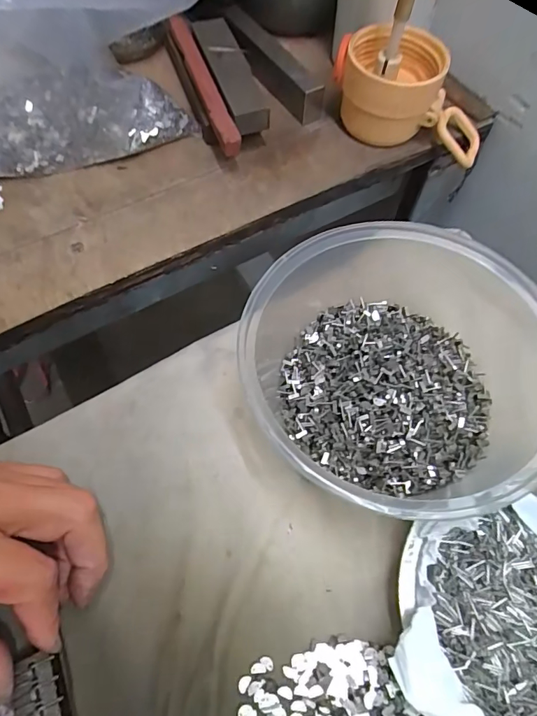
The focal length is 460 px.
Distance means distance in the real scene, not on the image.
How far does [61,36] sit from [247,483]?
0.905 feet

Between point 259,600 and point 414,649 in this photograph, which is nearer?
point 414,649

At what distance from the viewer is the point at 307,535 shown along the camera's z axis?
227 millimetres

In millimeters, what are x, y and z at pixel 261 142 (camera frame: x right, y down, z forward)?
(-5, -149, 317)

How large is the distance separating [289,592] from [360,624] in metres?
0.035

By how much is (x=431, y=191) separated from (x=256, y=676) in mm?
336

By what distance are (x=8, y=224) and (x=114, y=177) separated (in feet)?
0.238

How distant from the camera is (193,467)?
0.242 meters

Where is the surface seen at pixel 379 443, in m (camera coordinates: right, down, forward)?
(0.054, 0.042, 0.221)

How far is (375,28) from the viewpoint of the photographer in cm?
29.1

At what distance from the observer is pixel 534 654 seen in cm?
20.3

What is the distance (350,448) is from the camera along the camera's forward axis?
8.83 inches

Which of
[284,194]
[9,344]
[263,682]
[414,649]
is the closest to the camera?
[414,649]

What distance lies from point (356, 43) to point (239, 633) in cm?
34.5

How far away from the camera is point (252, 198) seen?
0.296 metres

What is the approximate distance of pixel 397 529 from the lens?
232mm

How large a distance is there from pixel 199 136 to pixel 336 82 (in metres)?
0.099

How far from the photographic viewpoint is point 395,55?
0.285 meters

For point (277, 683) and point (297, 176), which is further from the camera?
point (297, 176)

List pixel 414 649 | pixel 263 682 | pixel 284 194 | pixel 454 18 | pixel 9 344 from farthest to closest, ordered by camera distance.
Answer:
pixel 454 18 > pixel 284 194 > pixel 9 344 > pixel 263 682 > pixel 414 649

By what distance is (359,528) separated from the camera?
231 mm

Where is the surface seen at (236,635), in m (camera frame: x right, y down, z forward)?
(-0.014, 0.125, 0.205)

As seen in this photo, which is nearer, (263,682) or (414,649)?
(414,649)
